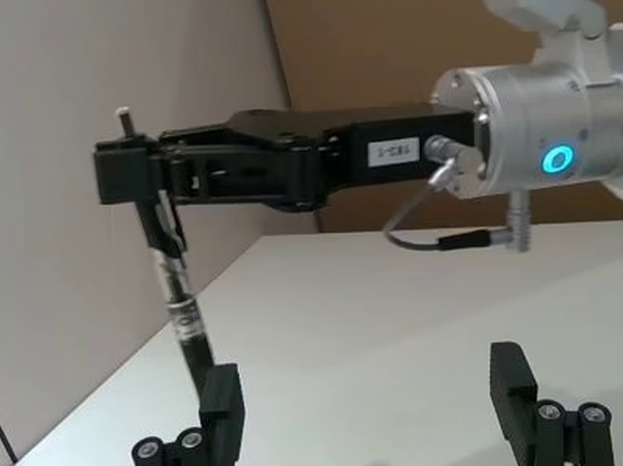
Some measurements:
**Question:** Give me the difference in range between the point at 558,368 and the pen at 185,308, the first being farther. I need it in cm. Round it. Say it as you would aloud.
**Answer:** twenty-four centimetres

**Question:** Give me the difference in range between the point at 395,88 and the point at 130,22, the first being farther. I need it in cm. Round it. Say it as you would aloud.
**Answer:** sixteen centimetres

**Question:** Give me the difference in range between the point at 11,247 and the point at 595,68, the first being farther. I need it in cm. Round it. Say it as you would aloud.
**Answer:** twenty-nine centimetres

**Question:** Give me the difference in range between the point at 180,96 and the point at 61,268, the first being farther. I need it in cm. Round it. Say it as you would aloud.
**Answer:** thirteen centimetres

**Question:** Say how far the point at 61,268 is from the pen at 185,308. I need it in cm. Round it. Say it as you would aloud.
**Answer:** thirty-nine centimetres

